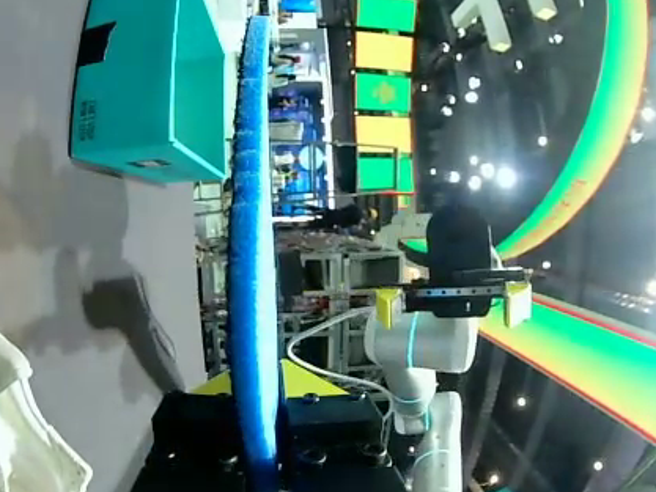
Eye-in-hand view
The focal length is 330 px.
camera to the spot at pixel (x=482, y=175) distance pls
516 centimetres
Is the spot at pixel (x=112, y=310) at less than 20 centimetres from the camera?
no
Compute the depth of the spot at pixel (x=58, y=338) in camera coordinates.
27 centimetres
